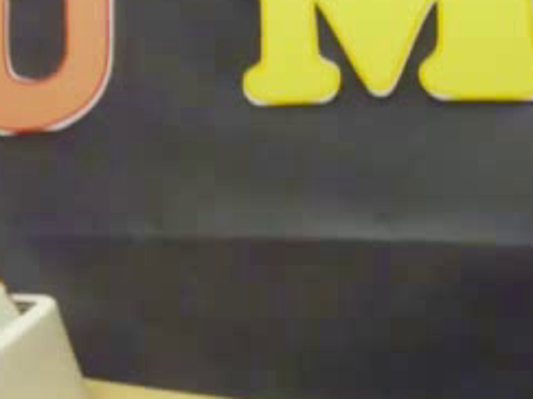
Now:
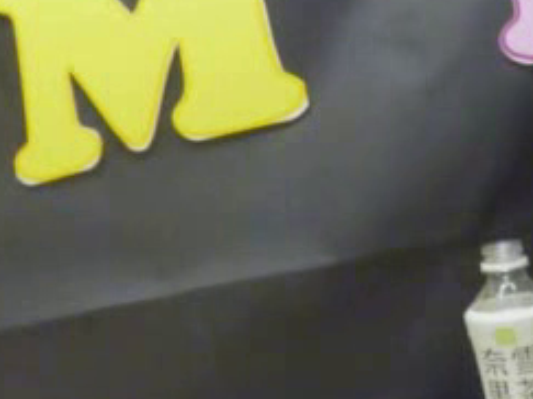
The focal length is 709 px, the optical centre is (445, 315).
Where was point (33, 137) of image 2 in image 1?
[268, 58]
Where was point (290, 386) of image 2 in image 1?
[481, 340]
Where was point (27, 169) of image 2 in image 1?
[256, 89]
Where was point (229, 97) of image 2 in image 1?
[481, 64]
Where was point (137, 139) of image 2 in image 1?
[378, 84]
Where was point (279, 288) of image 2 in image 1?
[495, 256]
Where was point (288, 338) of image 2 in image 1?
[491, 300]
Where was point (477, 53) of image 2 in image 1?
out of view
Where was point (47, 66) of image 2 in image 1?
out of view
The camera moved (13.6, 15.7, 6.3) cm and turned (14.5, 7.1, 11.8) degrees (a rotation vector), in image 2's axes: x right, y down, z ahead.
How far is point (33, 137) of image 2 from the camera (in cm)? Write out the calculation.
Match in image 1: (268, 58)
Lens distortion: too large to triangulate
Depth by eye ~ 68.0 cm
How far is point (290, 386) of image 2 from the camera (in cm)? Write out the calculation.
Match in image 1: (481, 340)
Lens distortion: too large to triangulate
Depth by eye ~ 75.0 cm
